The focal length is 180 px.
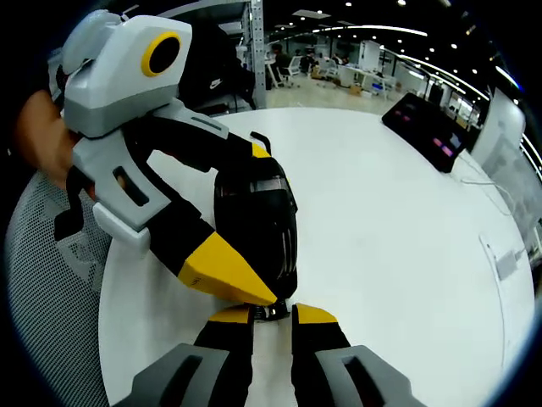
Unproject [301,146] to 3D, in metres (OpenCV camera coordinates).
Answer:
(0.048, -0.116, 0.282)

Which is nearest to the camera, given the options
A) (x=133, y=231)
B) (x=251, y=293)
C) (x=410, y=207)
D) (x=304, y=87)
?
(x=133, y=231)

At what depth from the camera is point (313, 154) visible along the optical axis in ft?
0.867

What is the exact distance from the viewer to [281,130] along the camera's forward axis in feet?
1.061

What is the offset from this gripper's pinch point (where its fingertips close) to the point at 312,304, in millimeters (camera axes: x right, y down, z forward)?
(30, 13, 10)

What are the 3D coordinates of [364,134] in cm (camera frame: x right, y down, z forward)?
(19.6, -17.4, 31.9)

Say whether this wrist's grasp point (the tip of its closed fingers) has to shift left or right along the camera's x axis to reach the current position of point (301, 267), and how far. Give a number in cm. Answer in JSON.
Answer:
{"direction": "right", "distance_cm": 2.2}

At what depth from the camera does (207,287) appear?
80mm

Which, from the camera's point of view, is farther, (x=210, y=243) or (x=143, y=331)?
(x=143, y=331)

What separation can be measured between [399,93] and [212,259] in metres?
5.296

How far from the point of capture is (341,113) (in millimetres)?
395

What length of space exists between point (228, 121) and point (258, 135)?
0.409 feet

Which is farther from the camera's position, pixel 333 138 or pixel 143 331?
pixel 333 138

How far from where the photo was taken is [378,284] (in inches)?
5.47

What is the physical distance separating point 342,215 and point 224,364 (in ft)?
0.592

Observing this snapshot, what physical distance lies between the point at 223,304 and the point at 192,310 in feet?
0.102

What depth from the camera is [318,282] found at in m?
0.148

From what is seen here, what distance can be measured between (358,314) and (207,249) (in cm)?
13.4

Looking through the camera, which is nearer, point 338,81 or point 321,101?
point 321,101

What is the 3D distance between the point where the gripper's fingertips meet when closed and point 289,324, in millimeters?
29

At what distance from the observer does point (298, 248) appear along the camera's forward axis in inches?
6.75

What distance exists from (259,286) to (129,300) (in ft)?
0.542

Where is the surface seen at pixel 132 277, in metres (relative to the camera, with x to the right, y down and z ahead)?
(-0.159, 0.070, 0.150)

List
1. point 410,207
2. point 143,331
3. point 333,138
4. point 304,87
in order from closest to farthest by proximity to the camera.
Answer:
1. point 143,331
2. point 410,207
3. point 333,138
4. point 304,87

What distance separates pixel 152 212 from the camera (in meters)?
0.069

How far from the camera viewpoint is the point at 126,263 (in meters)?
0.160

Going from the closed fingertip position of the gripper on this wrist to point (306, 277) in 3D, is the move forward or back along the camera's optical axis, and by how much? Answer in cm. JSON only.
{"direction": "forward", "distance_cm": 2.7}
